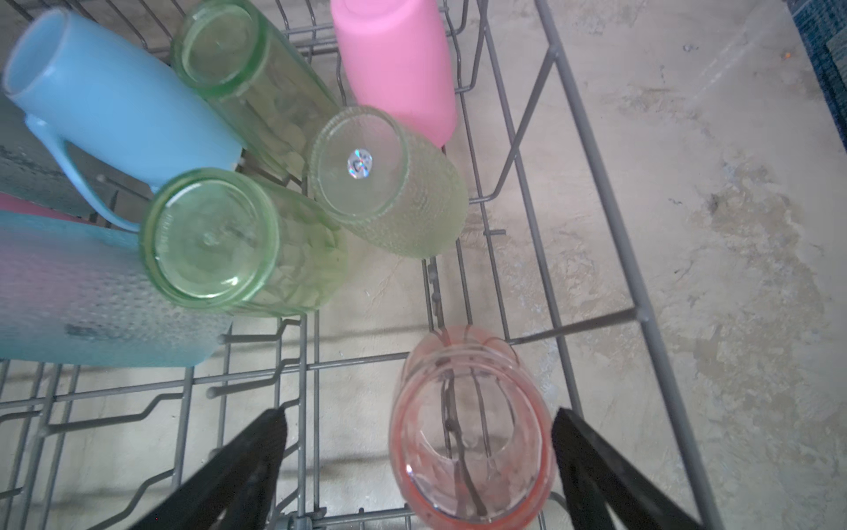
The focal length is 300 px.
Quick one: gripper-relative move to the yellow-green dimpled plastic tumbler at column 245, row 249, all three components? In cm, please. Use signs: + is left and up and forward. -> 8, 3, 6
In this camera frame, is the cup at column 236, row 61 above or below where the gripper is pointing, i.e. should it move up or down? -> up
How far left or right of the fingertips is the cup at column 236, row 61? In cm, please. Use signs: + is left. -> 10
How much farther forward along the tool axis is the cup at column 236, row 61 than the fingertips? In cm, please. -> 15
